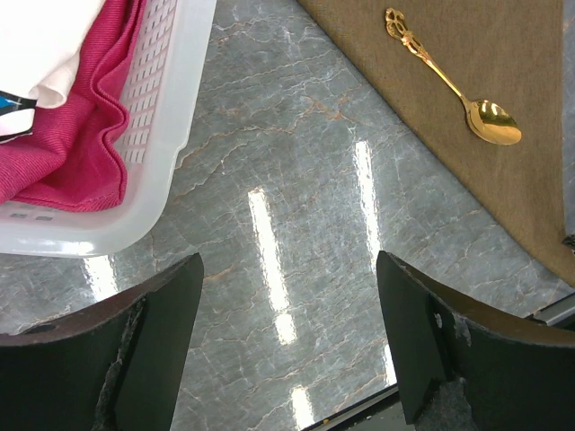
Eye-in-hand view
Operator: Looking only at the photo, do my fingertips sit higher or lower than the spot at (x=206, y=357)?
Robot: higher
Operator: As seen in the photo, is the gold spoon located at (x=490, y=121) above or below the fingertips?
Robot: above
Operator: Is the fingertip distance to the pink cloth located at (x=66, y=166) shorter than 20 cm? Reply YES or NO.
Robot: YES
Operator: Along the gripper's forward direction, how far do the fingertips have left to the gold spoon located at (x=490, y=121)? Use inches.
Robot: 9.4 in
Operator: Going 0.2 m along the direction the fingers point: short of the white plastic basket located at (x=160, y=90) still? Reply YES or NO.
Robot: NO
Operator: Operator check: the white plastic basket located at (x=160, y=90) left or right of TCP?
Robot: left
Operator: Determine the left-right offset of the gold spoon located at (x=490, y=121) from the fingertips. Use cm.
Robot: 21.6 cm to the right
